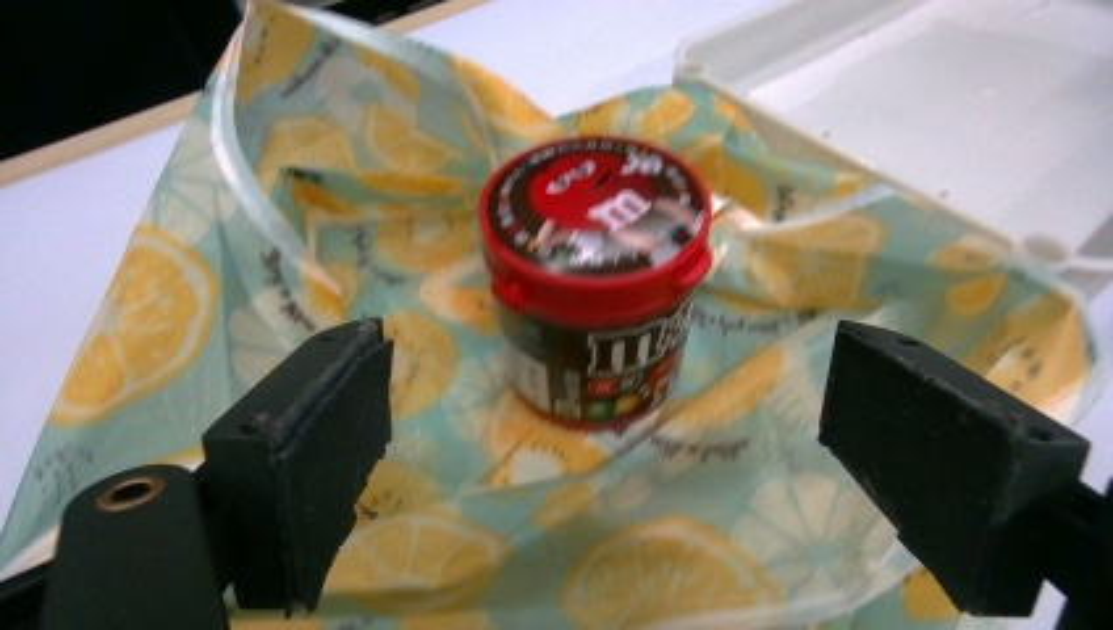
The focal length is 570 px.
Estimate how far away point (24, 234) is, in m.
0.279
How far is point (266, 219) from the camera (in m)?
0.165
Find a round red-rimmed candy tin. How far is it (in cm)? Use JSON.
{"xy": [597, 203], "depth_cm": 15.4}
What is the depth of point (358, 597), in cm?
13.5
